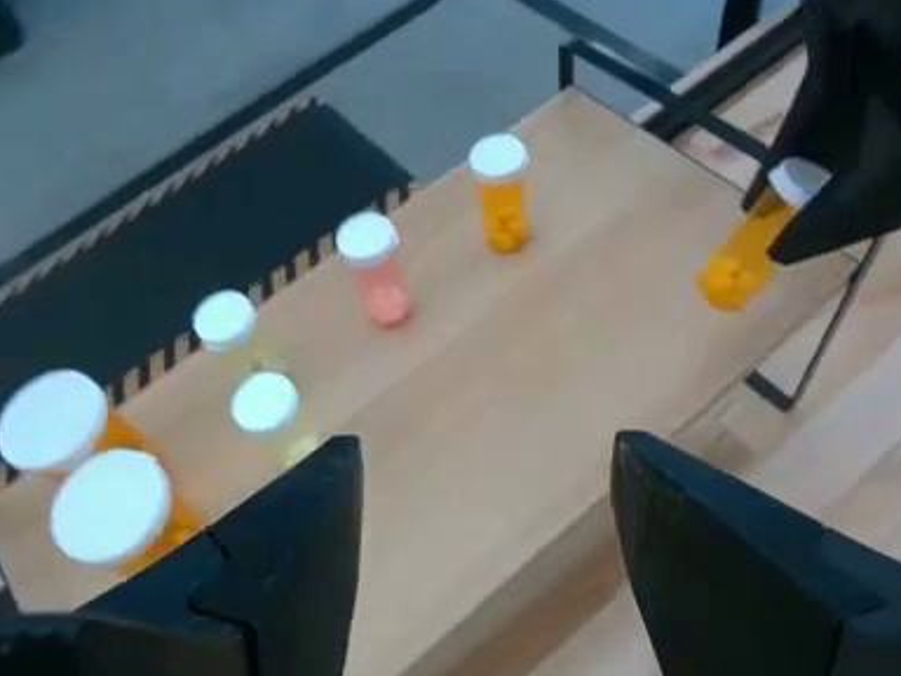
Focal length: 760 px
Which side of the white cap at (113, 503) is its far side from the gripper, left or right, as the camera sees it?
Left.
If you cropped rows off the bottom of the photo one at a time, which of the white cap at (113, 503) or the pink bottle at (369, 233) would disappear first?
The white cap.
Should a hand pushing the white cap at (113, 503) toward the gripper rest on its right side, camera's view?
No.
